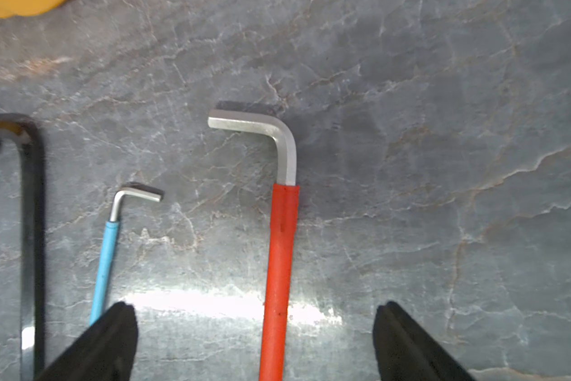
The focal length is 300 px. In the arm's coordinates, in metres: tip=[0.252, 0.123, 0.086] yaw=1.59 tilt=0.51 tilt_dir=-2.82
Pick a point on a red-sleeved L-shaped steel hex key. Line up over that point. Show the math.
Red-sleeved L-shaped steel hex key: pixel (277, 283)
Spot straight below the gripper: (272, 256)
Error right in the image ≈ 0.004 m
Error up in the image ≈ -0.013 m
Image right, in the arm's axes = (cos(yaw), sin(yaw)) = (cos(1.59), sin(1.59)) = (-0.019, 1.000)
Image up, in the arm's axes = (-sin(yaw), cos(yaw)) = (-1.000, -0.019)
Move = error right × image right + error up × image up = 0.004 × (-0.019, 1.000) + (-0.013) × (-1.000, -0.019) = (0.013, 0.004) m
New position = tip + move = (0.252, 0.123) + (0.013, 0.004) = (0.265, 0.127) m
Length of the move = √(0.013² + 0.004²) = 0.014 m
Lined up to begin with (within 0.02 m)? 0.014 < 0.02, so yes
